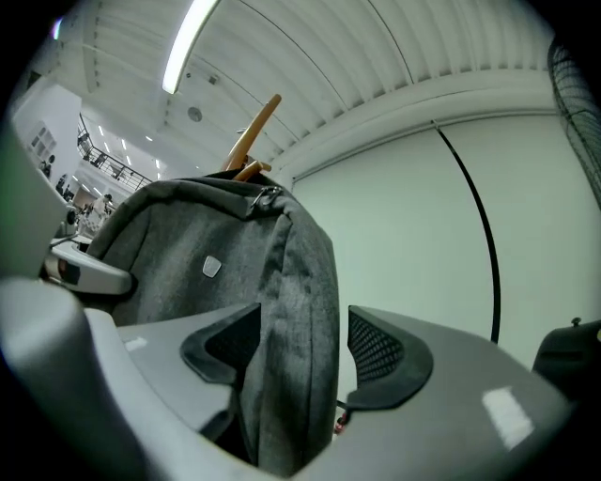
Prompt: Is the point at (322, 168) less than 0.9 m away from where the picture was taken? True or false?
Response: False.

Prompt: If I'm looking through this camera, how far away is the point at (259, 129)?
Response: 0.30 m, roughly.

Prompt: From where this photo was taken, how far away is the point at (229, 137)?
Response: It's roughly 1.73 m from the lens.

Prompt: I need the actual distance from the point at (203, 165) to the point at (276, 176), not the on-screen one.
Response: About 1.49 m.

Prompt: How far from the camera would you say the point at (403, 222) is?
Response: About 0.79 m from the camera.

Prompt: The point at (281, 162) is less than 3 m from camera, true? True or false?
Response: True.

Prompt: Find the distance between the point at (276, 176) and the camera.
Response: Maybe 1.97 m.

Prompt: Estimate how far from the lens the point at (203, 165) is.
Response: It's about 2.12 m away.

